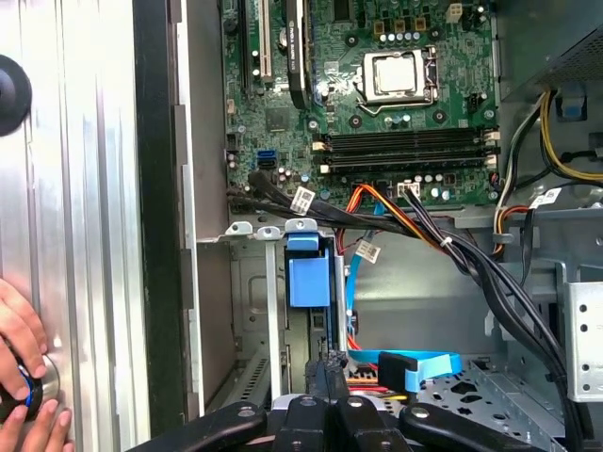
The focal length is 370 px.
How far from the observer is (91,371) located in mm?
376

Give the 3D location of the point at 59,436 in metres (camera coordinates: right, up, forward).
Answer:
(-0.238, -0.203, 0.362)

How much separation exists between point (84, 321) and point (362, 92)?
35.4 cm

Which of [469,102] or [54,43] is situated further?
[54,43]

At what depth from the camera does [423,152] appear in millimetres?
328

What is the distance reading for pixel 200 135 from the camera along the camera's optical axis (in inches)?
10.94

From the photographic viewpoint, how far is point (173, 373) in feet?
0.62

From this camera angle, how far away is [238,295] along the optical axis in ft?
1.18

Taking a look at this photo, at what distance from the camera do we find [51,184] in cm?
37.8

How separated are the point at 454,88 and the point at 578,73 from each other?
0.09m

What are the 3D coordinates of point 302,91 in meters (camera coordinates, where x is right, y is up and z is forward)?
(0.001, 0.104, 0.280)

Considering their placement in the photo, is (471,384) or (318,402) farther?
(471,384)

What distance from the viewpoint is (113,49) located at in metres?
0.37

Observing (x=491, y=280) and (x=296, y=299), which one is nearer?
(x=296, y=299)

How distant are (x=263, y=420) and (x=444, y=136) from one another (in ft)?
0.97

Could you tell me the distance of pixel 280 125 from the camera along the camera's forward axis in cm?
34.3

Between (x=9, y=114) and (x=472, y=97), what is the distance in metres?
0.45
